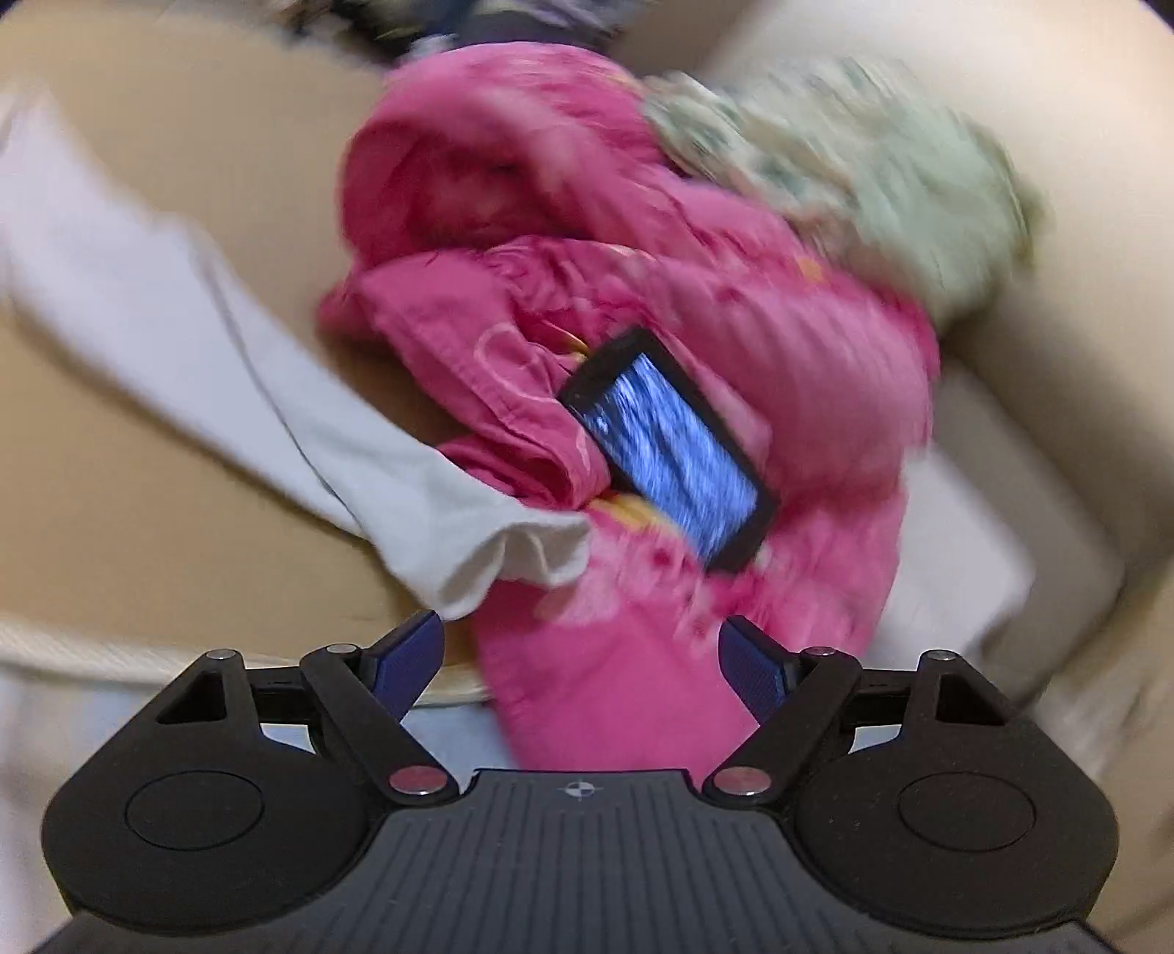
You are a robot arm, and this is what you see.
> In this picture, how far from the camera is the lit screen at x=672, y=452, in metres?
Depth: 0.317 m.
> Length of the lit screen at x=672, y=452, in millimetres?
116 mm or so.
